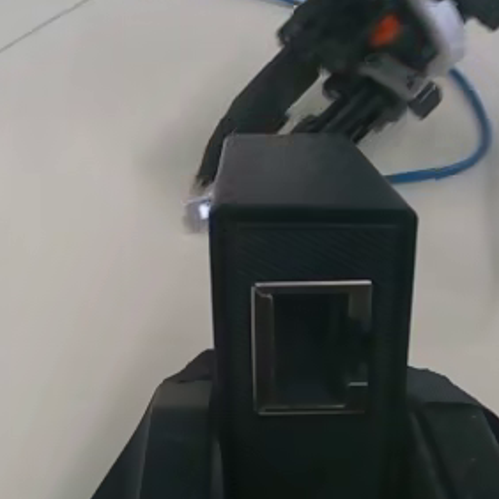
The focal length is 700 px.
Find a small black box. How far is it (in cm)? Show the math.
Pixel: (310, 229)
Edges: (214, 399), (404, 399)
Size in the image = 404 − 214 = 190 px
Actual size ≈ 2.0 cm
Depth = focal length × actual size / size in the image = 700 × 2.0 / 190 = 7.4 cm
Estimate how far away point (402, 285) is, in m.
0.070
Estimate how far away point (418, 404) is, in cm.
7.8
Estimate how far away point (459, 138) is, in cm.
38.0
